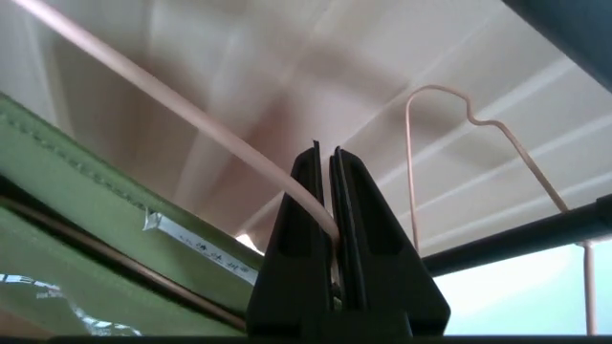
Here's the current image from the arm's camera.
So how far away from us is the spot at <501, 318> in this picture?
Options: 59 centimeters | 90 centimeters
90 centimeters
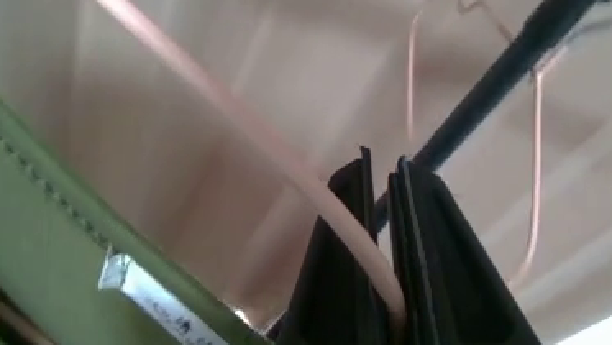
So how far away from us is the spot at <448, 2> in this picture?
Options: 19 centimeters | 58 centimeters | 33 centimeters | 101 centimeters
58 centimeters
